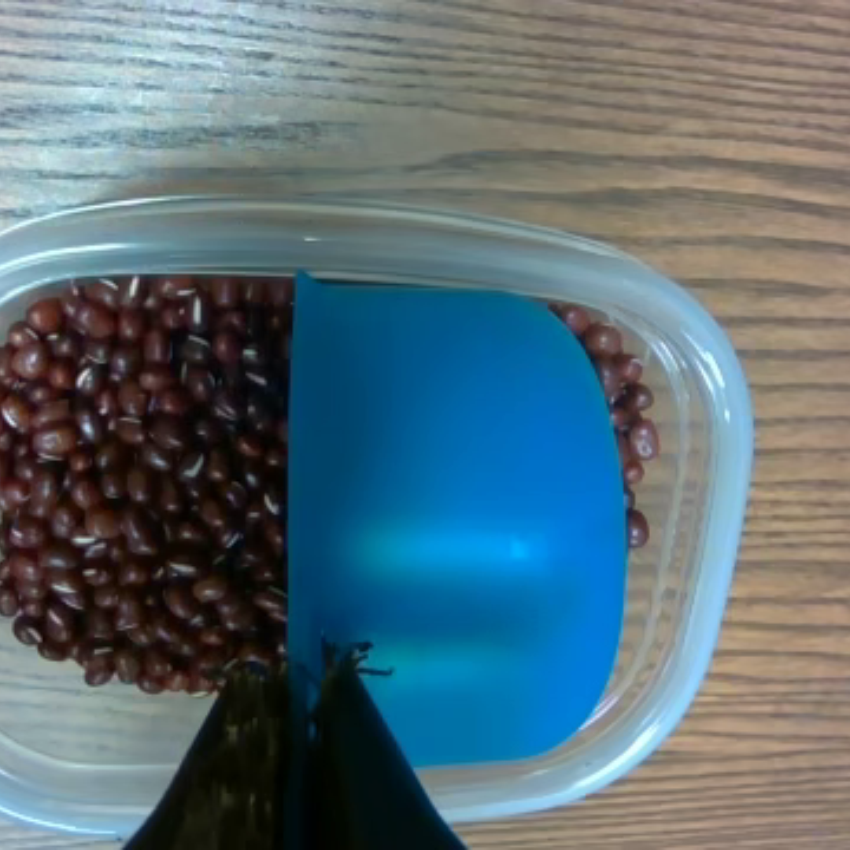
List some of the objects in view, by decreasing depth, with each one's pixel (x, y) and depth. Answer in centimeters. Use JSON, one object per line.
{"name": "red bean", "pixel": [126, 662], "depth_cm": 16.7}
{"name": "red bean", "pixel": [178, 598], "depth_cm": 15.6}
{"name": "red bean", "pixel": [105, 522], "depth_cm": 15.0}
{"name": "red bean", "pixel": [57, 440], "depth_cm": 14.4}
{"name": "red bean", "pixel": [29, 360], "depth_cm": 14.1}
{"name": "red bean", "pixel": [46, 317], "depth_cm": 13.7}
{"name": "red bean", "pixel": [97, 322], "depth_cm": 13.6}

